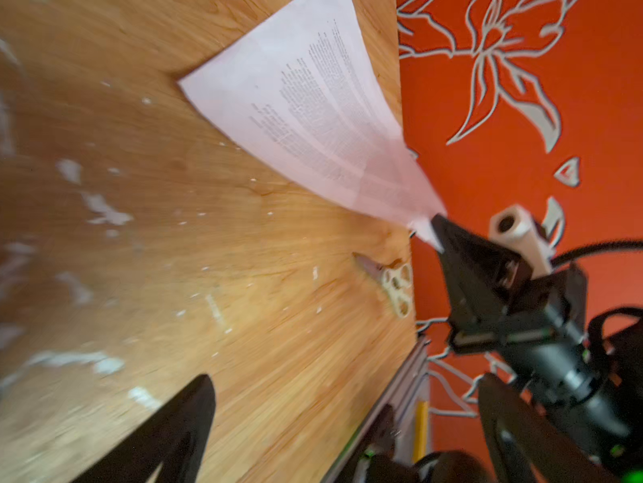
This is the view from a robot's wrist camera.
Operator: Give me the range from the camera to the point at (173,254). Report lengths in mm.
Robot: Around 160 mm.
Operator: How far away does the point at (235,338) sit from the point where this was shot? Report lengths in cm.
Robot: Roughly 19.1 cm from the viewpoint.
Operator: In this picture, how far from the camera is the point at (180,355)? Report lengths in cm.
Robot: It's 16.2 cm away.
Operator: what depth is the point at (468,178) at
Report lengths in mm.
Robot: It's about 498 mm away.
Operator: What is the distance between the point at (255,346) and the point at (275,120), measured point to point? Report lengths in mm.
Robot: roughly 166 mm
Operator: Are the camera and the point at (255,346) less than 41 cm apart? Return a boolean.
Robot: True
